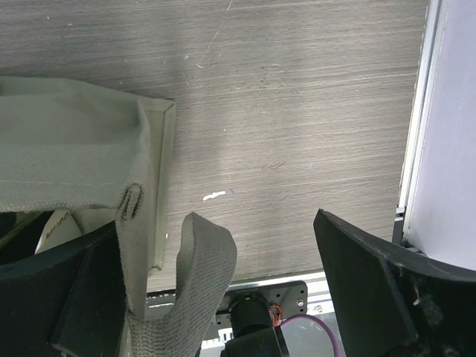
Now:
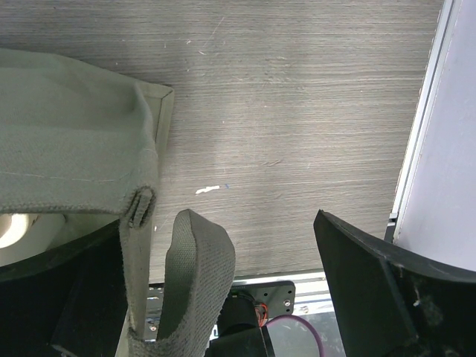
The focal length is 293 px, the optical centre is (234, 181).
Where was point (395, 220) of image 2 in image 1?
[403, 215]
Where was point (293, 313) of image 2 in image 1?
[307, 313]
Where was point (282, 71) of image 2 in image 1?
[277, 77]
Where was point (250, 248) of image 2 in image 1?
[259, 250]
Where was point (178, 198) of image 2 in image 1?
[187, 205]
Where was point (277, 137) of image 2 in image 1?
[278, 141]
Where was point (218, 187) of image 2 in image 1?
[224, 192]
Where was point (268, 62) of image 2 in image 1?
[263, 69]
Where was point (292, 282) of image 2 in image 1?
[304, 282]
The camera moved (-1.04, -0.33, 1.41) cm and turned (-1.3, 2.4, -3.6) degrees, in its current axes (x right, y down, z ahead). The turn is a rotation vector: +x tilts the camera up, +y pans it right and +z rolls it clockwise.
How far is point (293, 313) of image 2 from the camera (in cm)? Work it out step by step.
Match in image 1: (307, 313)
Lens distortion: small
Without the rotation = (307, 313) rotated by (1.3, -2.4, 3.6) degrees = (285, 308)
Parallax in x = 285 - 293 = -8 px, too small to triangulate
Depth by eye: about 50.1 cm
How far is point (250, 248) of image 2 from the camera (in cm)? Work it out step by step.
Match in image 1: (259, 250)
Lens distortion: small
Without the rotation = (259, 250) rotated by (1.3, -2.4, 3.6) degrees = (242, 244)
Parallax in x = 242 - 250 = -8 px, too small to triangulate
Depth by eye: about 43.7 cm
